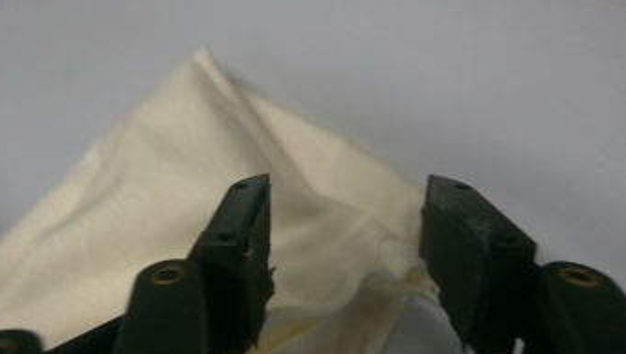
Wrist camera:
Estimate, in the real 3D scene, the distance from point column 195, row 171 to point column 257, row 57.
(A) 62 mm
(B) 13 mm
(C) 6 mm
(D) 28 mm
(A) 62 mm
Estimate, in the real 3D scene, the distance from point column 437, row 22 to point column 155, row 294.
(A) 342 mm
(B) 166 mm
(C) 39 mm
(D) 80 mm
(B) 166 mm
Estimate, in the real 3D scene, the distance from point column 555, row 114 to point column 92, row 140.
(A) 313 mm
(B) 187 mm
(B) 187 mm
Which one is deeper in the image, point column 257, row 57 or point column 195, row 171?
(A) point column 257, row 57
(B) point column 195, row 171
(A) point column 257, row 57
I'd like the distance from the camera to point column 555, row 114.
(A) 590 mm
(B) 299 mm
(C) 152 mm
(C) 152 mm
